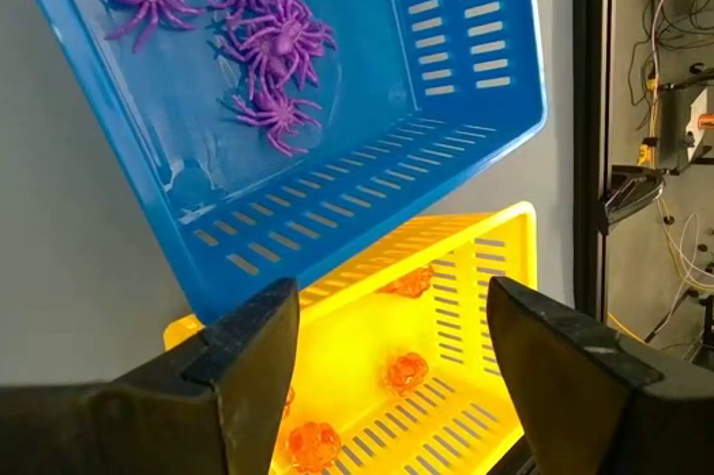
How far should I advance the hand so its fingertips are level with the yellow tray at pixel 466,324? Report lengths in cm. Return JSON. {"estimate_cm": 9.3}
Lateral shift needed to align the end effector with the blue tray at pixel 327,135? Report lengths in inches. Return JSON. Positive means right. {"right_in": -0.8}
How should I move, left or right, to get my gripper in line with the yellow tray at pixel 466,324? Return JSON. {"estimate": "right"}
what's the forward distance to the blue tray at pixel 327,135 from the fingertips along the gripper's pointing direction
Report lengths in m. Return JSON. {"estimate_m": 0.082}
